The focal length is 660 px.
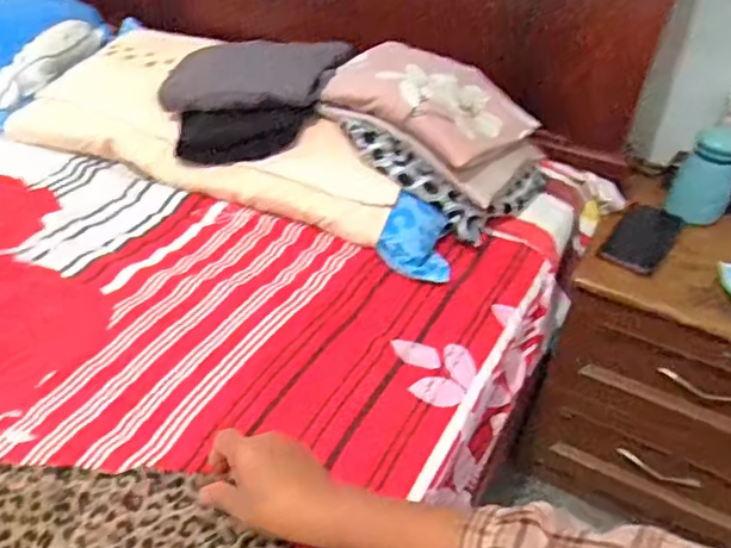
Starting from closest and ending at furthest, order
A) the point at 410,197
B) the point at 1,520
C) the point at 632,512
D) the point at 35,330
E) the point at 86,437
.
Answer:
the point at 1,520, the point at 86,437, the point at 35,330, the point at 410,197, the point at 632,512

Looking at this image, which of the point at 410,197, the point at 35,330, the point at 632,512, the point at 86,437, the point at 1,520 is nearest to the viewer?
the point at 1,520

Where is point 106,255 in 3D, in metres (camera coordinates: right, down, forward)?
(-0.328, -0.023, 0.825)

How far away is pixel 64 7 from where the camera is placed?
1368 mm

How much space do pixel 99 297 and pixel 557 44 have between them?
0.750 m

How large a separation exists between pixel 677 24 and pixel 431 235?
1.885 feet

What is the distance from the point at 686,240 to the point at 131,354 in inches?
29.27

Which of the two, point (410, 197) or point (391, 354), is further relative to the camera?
point (410, 197)

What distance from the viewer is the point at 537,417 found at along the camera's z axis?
1.068 m

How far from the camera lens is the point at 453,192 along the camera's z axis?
0.852 m

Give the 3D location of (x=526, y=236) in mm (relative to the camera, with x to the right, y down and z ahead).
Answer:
(208, -49, 874)

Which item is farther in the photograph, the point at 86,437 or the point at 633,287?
the point at 633,287

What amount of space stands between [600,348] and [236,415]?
1.854 ft

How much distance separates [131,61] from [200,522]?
819 millimetres

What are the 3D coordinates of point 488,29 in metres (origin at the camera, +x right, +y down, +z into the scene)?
(0.201, -0.403, 1.108)

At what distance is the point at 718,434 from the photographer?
962 millimetres

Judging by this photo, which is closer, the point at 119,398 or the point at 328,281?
the point at 119,398

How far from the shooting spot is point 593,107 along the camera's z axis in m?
1.015

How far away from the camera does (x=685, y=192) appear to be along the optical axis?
1.022 metres

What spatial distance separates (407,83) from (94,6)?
893mm

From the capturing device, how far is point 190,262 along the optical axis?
81.3 cm

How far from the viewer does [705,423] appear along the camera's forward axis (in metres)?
0.958

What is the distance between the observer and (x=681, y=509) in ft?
3.358
